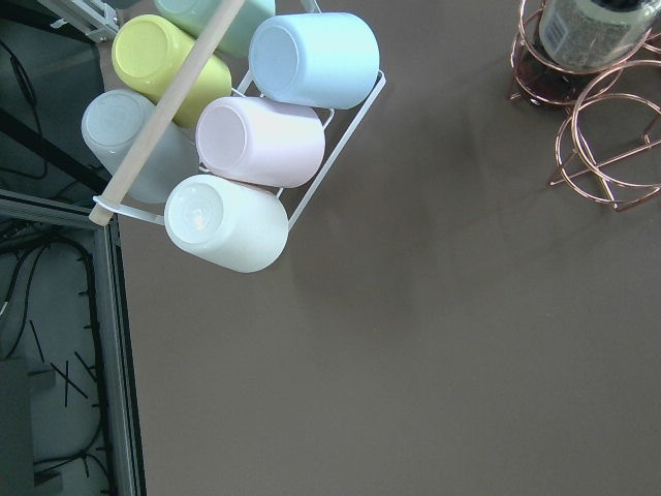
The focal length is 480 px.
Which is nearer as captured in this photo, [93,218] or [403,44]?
[93,218]

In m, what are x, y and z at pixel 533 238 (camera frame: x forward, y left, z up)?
(0.433, -0.182, 0.011)

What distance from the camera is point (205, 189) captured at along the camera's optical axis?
0.332 meters

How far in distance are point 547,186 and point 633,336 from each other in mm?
147

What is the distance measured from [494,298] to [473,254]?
43 mm

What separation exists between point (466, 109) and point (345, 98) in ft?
0.460

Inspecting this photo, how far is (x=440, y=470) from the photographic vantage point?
43.7 centimetres

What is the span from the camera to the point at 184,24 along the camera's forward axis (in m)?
0.364

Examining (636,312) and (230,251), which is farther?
(636,312)

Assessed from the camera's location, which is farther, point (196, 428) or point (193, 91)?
point (196, 428)

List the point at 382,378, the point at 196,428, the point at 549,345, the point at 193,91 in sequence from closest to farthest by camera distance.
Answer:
the point at 193,91
the point at 549,345
the point at 382,378
the point at 196,428

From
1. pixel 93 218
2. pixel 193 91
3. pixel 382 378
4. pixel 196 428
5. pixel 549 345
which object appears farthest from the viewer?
pixel 196 428

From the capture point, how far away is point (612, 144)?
42.2 centimetres

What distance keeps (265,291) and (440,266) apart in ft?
0.577

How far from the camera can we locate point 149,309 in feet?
1.703

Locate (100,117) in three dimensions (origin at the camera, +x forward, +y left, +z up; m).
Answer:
(0.358, 0.172, 0.100)

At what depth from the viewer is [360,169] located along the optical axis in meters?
0.476

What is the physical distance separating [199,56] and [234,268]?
0.515ft

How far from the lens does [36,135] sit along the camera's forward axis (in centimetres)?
126.1

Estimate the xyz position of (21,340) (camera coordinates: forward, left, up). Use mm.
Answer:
(1449, 938, -272)

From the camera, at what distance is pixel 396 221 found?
46.4 centimetres

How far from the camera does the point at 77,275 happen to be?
1415 millimetres

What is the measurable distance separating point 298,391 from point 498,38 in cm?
38.8
